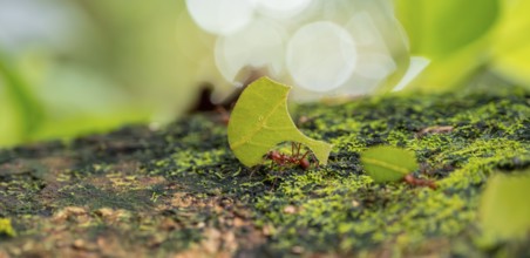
Depth estimate for the cut leaf fragment at column 266, row 123, please. -> 5.6 in
Where along the depth axis is pixel column 422, row 218, counting from the camera? -> 4.8 in
Depth to the leafcutter ant at column 291, row 157, please. -> 6.0 in
